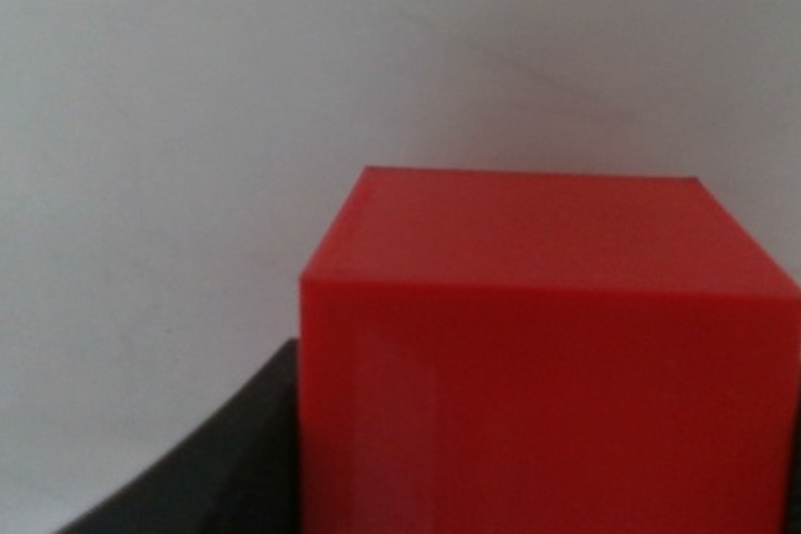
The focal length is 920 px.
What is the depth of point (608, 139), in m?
0.156
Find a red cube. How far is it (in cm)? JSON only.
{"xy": [545, 349], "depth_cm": 10.2}
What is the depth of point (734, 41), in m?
0.152
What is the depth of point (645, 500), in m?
0.105
